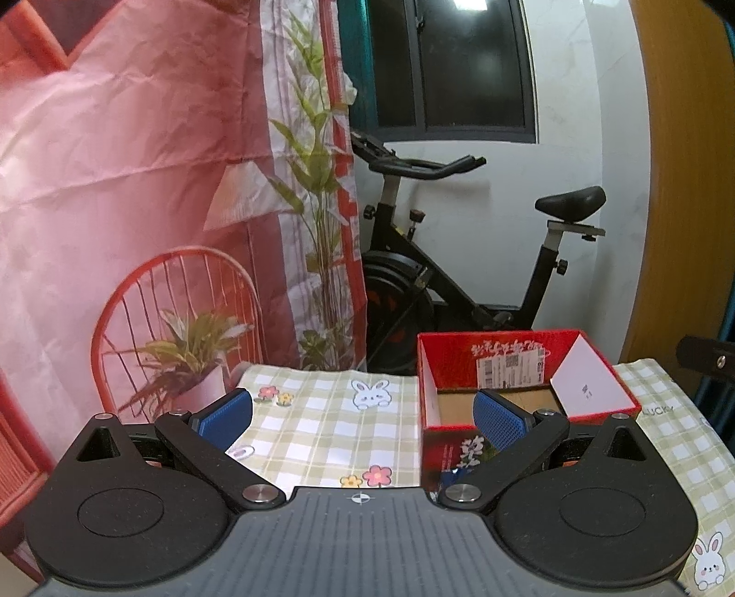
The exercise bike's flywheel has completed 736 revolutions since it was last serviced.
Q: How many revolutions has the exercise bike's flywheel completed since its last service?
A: 736 revolutions
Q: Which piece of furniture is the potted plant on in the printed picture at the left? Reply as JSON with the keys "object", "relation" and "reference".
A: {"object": "potted plant", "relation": "on", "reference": "chair"}
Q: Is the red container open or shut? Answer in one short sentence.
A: The red container is open.
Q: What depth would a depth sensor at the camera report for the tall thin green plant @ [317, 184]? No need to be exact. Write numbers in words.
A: eighty-nine centimetres
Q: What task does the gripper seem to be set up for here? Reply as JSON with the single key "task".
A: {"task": "moving items into or out of a box"}
